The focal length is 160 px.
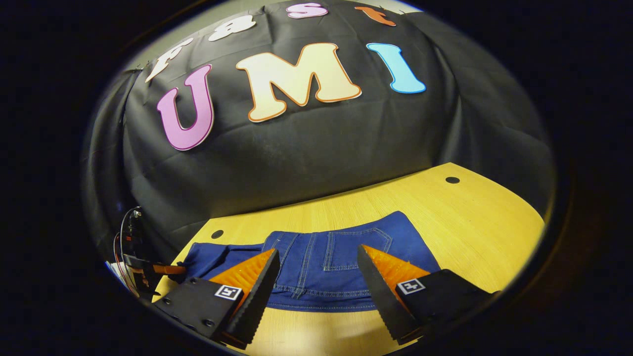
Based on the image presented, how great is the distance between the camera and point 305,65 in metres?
0.38

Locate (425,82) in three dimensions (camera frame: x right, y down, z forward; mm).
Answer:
(438, -457, 400)

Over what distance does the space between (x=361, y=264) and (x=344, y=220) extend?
0.996 ft

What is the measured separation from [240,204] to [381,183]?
1.807 feet

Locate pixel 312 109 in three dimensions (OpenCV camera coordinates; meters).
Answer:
(-0.015, -0.252, 0.435)

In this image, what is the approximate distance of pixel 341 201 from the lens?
0.53 m

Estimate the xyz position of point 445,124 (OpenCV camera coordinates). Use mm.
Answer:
(572, -288, 483)

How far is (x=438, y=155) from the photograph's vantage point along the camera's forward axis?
1.779 ft

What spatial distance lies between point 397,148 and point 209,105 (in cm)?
67.3

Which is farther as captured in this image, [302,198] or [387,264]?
[302,198]

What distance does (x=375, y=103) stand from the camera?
44.1 cm

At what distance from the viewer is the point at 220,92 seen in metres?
0.36

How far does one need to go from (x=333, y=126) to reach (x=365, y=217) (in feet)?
1.06

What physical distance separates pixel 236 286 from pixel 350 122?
1.684ft

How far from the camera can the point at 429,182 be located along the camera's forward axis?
1.530 feet

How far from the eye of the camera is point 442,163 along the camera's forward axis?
22.14 inches

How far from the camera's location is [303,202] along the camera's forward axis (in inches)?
23.08

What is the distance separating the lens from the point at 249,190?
20.93 inches

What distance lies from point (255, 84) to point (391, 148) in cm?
52.1

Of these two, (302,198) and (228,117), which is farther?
(302,198)
